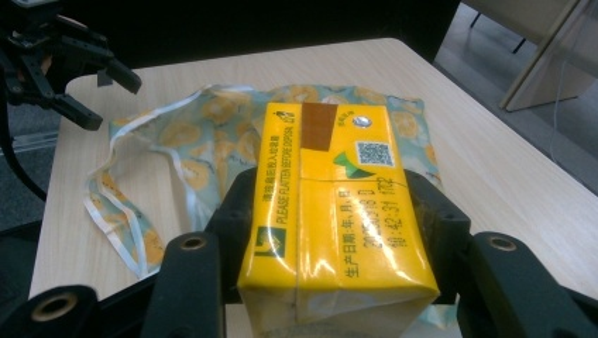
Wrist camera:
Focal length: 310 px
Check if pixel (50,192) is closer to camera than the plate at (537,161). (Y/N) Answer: No plate in view, so I can't say.
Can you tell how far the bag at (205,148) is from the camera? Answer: 35.5 cm
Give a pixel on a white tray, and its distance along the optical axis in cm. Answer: I don't see a white tray.
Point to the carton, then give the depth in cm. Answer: (334,217), 7.2 cm
